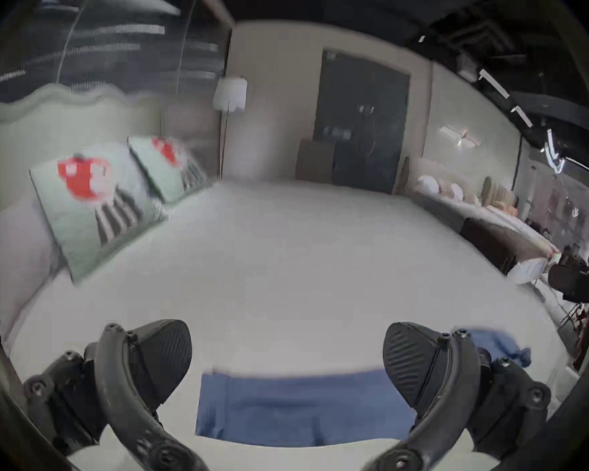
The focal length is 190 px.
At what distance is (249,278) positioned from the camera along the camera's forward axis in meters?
0.413

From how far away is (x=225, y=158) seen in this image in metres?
2.533

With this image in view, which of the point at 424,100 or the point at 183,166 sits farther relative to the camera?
the point at 424,100

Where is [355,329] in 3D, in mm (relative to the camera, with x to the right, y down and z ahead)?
(113, 173, 315)

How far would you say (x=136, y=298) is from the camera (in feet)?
0.964

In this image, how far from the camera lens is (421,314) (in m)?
0.346

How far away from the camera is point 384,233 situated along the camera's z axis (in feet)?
2.354

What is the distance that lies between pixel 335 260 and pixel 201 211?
1.846 ft

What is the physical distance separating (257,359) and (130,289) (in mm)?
320

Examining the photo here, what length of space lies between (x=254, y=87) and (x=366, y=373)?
304.9cm

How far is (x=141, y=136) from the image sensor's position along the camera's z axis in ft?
2.826

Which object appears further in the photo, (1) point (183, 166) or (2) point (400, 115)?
(2) point (400, 115)

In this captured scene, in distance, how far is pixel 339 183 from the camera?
2849mm

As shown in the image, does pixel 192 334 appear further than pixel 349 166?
No

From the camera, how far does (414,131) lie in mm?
2420

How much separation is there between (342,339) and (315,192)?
0.988 meters

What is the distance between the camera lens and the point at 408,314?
1.137ft

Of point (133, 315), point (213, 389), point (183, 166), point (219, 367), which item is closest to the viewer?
point (213, 389)

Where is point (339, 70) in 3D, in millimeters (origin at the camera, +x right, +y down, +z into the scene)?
(663, -2382, 2029)

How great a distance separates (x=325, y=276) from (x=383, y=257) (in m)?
0.225

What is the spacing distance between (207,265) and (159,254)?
6.11 inches

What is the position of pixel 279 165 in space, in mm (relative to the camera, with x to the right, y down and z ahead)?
(-213, -1026, 2664)

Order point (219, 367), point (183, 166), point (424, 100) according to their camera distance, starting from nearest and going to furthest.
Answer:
point (219, 367) < point (183, 166) < point (424, 100)
